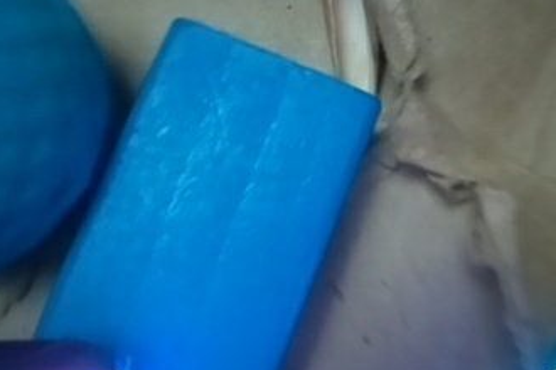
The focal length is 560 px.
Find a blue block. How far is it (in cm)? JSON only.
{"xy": [199, 249], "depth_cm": 6.5}
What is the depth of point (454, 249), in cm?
8.1
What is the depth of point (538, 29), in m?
0.084
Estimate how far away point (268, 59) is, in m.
0.066
